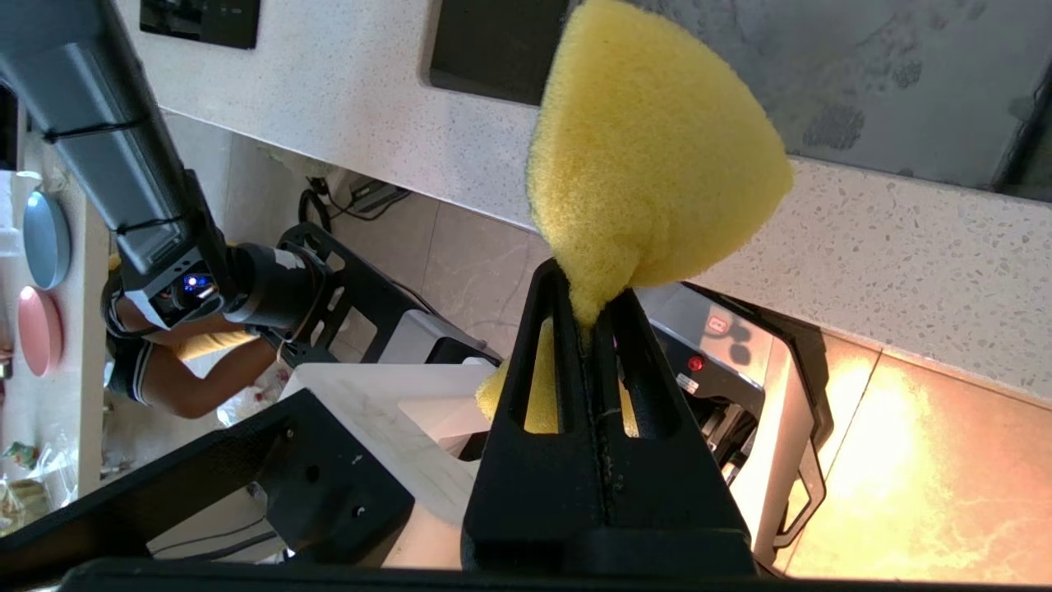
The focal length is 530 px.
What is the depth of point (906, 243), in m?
0.32
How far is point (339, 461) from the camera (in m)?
0.26
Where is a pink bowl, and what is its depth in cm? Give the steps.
Location: (37, 329)
Opposite edges: (36, 289), (45, 375)
Apparent size = √((45 − 36)² + (375 − 289)²) = 86 px
Real size ≈ 19.1 cm
Distance from the camera = focal length × real size / apparent size = 530 × 19.1 / 86 = 117.7 cm
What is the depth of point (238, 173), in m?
2.19
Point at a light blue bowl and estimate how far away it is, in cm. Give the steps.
Location: (45, 239)
Opposite edges: (40, 190), (54, 288)
Apparent size = √((54 − 40)² + (288 − 190)²) = 99 px
Real size ≈ 19.5 cm
Distance from the camera = focal length × real size / apparent size = 530 × 19.5 / 99 = 104.4 cm
